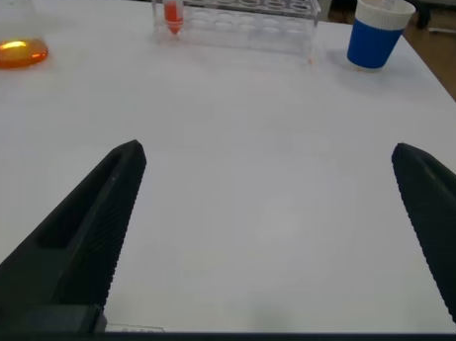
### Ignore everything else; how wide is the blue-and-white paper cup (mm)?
approx. 64 mm

